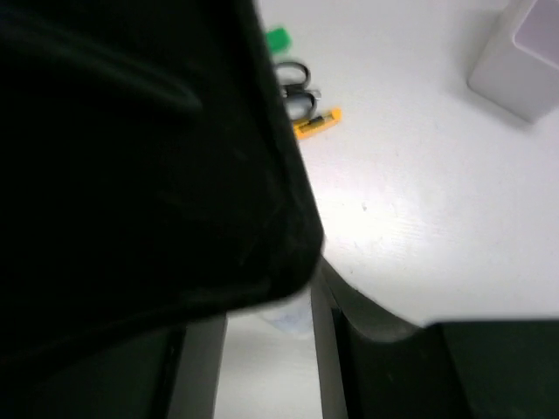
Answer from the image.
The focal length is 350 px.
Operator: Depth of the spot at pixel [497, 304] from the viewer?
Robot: roughly 32.6 cm
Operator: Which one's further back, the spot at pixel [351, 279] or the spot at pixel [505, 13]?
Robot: the spot at pixel [505, 13]
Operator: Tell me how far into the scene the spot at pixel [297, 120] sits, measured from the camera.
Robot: roughly 35.3 cm
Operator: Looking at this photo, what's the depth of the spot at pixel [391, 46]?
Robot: roughly 39.4 cm
